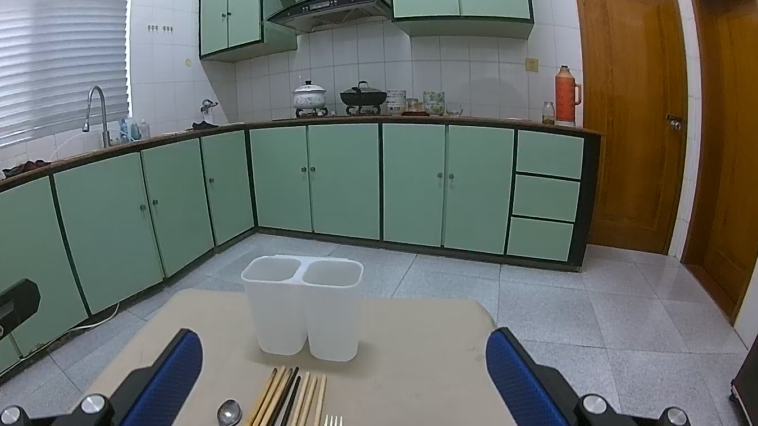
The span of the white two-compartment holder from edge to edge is 5.7 inches.
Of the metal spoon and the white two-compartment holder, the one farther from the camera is the white two-compartment holder.
